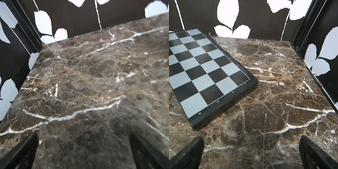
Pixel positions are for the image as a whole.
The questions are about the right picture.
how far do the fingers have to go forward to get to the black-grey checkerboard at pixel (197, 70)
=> 5.2 inches
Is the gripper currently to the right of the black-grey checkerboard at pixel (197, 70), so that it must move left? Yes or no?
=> yes
